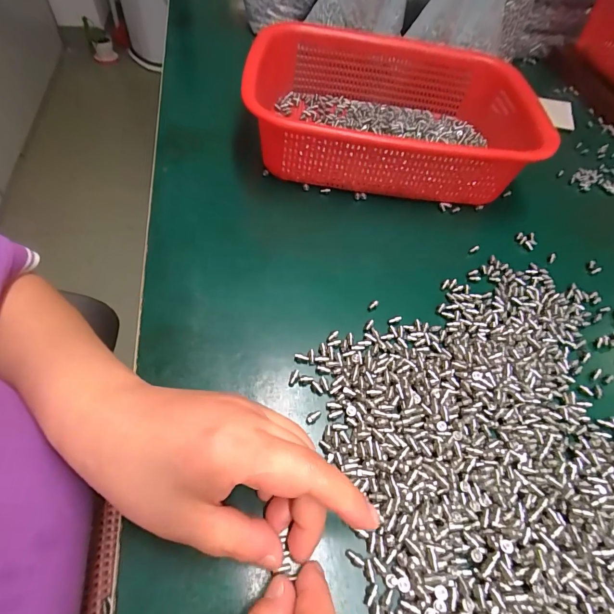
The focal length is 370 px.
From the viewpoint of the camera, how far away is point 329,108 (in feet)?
1.467

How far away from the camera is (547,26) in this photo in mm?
570

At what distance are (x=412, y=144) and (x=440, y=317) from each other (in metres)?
0.143

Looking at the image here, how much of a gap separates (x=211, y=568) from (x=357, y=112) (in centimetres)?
45.6

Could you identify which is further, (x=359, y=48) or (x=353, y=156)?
(x=359, y=48)

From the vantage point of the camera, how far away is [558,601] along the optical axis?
0.622 ft

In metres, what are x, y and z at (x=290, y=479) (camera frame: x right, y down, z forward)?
(-0.007, 0.074, 0.159)

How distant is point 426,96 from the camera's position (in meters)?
0.451

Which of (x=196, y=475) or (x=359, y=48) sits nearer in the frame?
(x=196, y=475)

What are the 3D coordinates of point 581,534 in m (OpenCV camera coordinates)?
(0.150, 0.124, 0.201)

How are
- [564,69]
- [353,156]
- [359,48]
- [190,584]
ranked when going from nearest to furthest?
[190,584] → [353,156] → [359,48] → [564,69]

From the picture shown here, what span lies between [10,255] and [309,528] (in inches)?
10.82

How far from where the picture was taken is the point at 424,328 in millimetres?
281

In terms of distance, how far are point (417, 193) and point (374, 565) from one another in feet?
1.008

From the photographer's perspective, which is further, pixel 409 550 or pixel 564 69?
pixel 564 69

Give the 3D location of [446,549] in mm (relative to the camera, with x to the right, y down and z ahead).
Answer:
(75, 130, 198)

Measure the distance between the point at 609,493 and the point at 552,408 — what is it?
5.6cm

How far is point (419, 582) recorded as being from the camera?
18.7 centimetres

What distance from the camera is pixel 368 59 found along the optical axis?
0.430 m

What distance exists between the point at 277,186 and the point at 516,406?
28.2 cm

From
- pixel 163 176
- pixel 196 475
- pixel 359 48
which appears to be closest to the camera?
pixel 196 475

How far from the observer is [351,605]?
7.32 inches

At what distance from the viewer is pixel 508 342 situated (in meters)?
0.279
